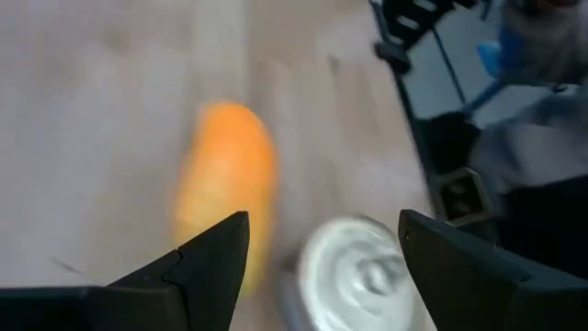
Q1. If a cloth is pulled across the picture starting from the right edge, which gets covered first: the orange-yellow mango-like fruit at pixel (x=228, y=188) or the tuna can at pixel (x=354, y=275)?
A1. The tuna can

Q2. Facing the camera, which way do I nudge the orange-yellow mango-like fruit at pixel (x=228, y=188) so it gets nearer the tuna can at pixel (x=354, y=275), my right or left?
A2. Left

